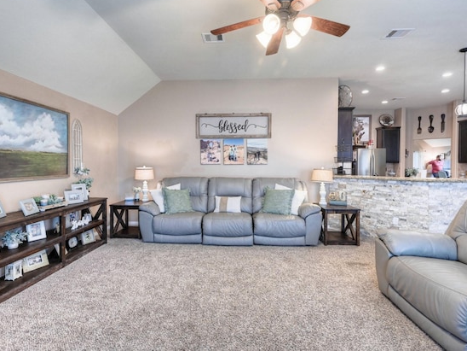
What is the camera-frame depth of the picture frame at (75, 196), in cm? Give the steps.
Edge pixels: (64, 197), (84, 197)
Actual size across the view ≈ 27.3 cm
Apparent size = 84 − 64 = 20 px
Focal length ≈ 240 px
Distance from the camera = focal length × actual size ÷ apparent size = 240 × 27.3 ÷ 20 = 327.6 cm
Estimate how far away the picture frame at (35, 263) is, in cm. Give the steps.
Edge pixels: (22, 266), (47, 256)
Actual size across the view ≈ 30.5 cm
Apparent size = √((47 − 22)² + (266 − 256)²) = 27 px
Distance from the camera = focal length × actual size ÷ apparent size = 240 × 30.5 ÷ 27 = 271.1 cm
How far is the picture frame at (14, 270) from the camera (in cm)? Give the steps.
Edge pixels: (14, 262), (14, 280)
Actual size across the view ≈ 19.0 cm
Apparent size = 280 − 262 = 18 px
Distance from the camera = focal length × actual size ÷ apparent size = 240 × 19.0 ÷ 18 = 253.3 cm
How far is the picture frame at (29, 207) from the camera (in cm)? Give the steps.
Edge pixels: (21, 209), (37, 204)
Actual size across the view ≈ 17.9 cm
Apparent size = √((37 − 21)² + (209 − 204)²) = 17 px
Distance from the camera = focal length × actual size ÷ apparent size = 240 × 17.9 ÷ 17 = 252.7 cm
